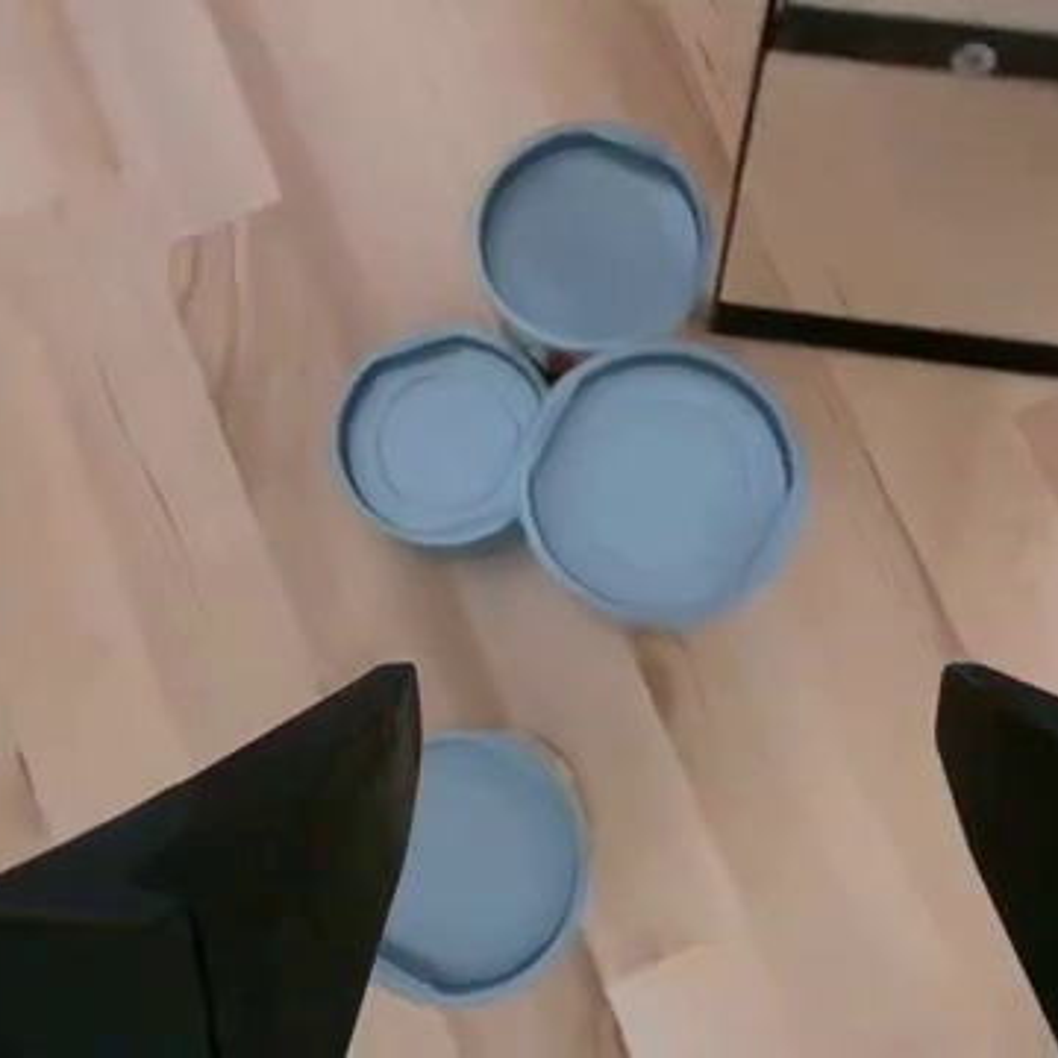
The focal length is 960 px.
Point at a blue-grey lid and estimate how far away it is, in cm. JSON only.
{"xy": [665, 465], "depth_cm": 22.2}
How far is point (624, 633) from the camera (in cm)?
29.1
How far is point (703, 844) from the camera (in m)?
0.280
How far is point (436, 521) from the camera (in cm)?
26.9
